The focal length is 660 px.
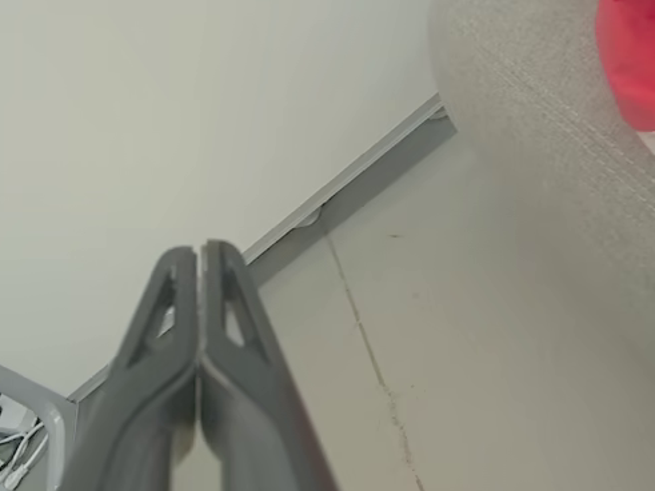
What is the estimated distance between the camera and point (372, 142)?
2.798 feet

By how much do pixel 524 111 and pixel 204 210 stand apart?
559 millimetres

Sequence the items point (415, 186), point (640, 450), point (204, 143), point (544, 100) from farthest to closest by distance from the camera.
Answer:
point (415, 186), point (204, 143), point (640, 450), point (544, 100)

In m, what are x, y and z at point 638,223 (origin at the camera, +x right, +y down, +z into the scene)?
(0.118, -0.009, 0.281)

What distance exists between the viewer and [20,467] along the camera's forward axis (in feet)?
3.64

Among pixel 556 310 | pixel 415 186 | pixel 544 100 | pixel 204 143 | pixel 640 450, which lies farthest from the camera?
pixel 415 186

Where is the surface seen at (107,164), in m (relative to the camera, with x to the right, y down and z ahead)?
(-0.268, -0.098, 0.765)

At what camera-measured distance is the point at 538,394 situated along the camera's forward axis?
0.64 m

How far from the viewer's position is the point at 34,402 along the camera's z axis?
958mm

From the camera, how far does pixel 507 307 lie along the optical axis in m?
0.71

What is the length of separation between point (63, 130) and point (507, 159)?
53.4 centimetres

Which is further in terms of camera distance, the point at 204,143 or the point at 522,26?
the point at 204,143

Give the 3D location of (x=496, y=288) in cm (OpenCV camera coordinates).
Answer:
(17.0, 4.4, 72.7)

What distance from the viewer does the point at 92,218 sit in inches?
31.66

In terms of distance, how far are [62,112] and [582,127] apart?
0.58 m

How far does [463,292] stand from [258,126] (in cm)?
30.2

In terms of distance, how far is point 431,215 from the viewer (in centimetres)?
84.4

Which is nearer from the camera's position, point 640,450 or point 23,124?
point 640,450

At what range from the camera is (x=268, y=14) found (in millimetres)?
713

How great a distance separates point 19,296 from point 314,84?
1.612ft

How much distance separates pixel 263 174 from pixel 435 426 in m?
0.36

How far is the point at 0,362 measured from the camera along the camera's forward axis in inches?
35.80
